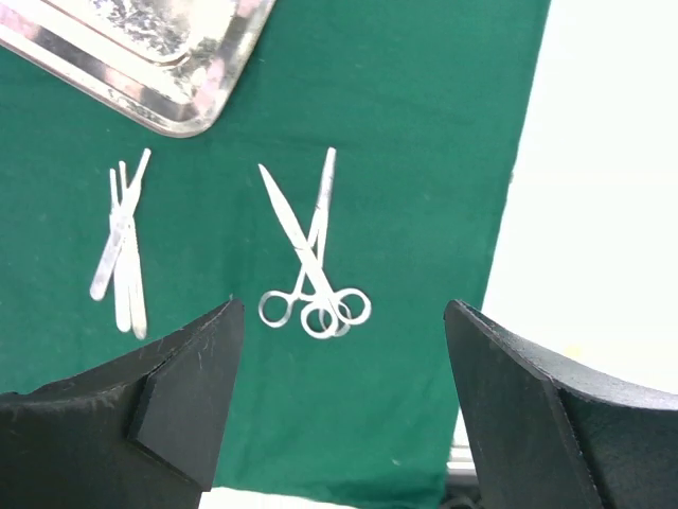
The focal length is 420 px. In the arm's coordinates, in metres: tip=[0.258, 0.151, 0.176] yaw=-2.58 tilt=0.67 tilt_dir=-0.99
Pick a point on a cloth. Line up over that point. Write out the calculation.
Cloth: pixel (415, 87)
Spot straight below the gripper: (347, 240)
Error right in the picture: about 0.045 m
Error up in the picture: about 0.106 m
Picture right, in the arm's axes = (cos(yaw), sin(yaw)) = (cos(-2.58), sin(-2.58)) = (-0.846, -0.533)
Picture up, in the arm's axes = (-sin(yaw), cos(yaw)) = (0.533, -0.846)
Move = error right * picture right + error up * picture up = 0.045 * (-0.846, -0.533) + 0.106 * (0.533, -0.846) = (0.018, -0.114) m
Goal = tip + move = (0.258, 0.151) + (0.018, -0.114) = (0.276, 0.037) m
Distance to move = sqrt(0.018^2 + (-0.114)^2) = 0.115 m
Lined up before moving (within 0.02 m)? 0.115 >= 0.02, so no
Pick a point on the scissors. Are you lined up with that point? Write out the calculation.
Scissors: pixel (325, 301)
Spot straight below the gripper: (347, 240)
Error right in the picture: about -0.016 m
Error up in the picture: about -0.048 m
Picture right, in the arm's axes = (cos(yaw), sin(yaw)) = (cos(-2.58), sin(-2.58)) = (-0.846, -0.533)
Picture up, in the arm's axes = (-sin(yaw), cos(yaw)) = (0.533, -0.846)
Move = error right * picture right + error up * picture up = -0.016 * (-0.846, -0.533) + (-0.048) * (0.533, -0.846) = (-0.012, 0.049) m
Goal = tip + move = (0.258, 0.151) + (-0.012, 0.049) = (0.246, 0.200) m
Distance to move = sqrt((-0.012)^2 + 0.049^2) = 0.050 m
Lined up (within 0.02 m)? 0.050 >= 0.02, so no
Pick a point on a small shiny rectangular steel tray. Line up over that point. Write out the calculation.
Small shiny rectangular steel tray: pixel (163, 60)
Spot straight below the gripper: (347, 240)
Error right in the picture: about -0.123 m
Error up in the picture: about 0.122 m
Picture right, in the arm's axes = (cos(yaw), sin(yaw)) = (cos(-2.58), sin(-2.58)) = (-0.846, -0.533)
Picture up, in the arm's axes = (-sin(yaw), cos(yaw)) = (0.533, -0.846)
Move = error right * picture right + error up * picture up = -0.123 * (-0.846, -0.533) + 0.122 * (0.533, -0.846) = (0.169, -0.038) m
Goal = tip + move = (0.258, 0.151) + (0.169, -0.038) = (0.427, 0.113) m
Distance to move = sqrt(0.169^2 + (-0.038)^2) = 0.173 m
Lined up before moving (within 0.02 m)? 0.173 >= 0.02, so no
